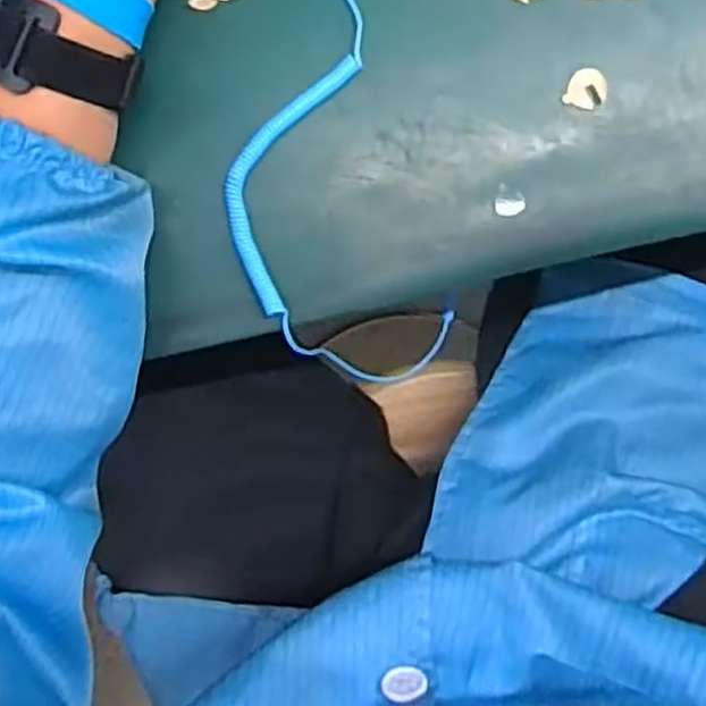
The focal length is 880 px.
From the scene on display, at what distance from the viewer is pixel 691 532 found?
1.695 feet

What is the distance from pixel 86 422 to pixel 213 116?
0.503 feet

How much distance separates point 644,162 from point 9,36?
0.904 feet

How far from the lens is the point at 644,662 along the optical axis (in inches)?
16.91

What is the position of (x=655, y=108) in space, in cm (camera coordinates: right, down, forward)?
(13.5, -11.0, 40.3)

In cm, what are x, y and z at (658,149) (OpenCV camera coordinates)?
(13.6, -9.2, 40.4)

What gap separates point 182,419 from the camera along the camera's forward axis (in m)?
0.64

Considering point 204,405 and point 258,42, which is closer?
point 258,42

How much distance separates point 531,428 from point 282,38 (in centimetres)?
28.4

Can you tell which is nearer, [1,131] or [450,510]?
[1,131]

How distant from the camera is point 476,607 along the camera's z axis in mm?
444

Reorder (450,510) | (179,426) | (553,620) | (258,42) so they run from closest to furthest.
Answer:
1. (258,42)
2. (553,620)
3. (450,510)
4. (179,426)

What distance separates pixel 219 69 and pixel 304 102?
4.7cm

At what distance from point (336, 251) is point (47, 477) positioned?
0.531ft

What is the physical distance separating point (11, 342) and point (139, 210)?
81 millimetres

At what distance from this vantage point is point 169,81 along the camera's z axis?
0.40 m

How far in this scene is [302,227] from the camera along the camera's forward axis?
15.83 inches

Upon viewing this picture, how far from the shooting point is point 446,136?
1.318ft

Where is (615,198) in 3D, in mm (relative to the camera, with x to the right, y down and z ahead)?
(117, -70, 404)

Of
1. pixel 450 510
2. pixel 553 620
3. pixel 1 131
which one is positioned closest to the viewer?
pixel 1 131

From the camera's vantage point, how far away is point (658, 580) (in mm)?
494

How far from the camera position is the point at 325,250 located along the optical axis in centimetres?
40.5

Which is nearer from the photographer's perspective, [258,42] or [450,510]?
[258,42]
